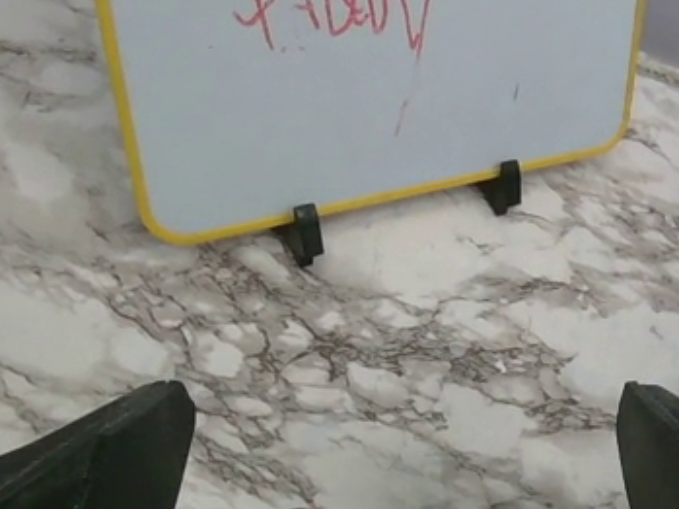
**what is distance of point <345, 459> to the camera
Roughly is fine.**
17 in

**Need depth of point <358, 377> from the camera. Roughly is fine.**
18 in

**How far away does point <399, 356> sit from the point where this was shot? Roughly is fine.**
18 in

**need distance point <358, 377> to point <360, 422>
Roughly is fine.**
1 in

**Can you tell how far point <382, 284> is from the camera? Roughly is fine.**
19 in

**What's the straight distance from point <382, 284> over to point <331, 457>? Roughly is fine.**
5 in

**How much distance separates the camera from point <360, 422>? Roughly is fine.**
17 in

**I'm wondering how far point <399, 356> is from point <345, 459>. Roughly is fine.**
3 in

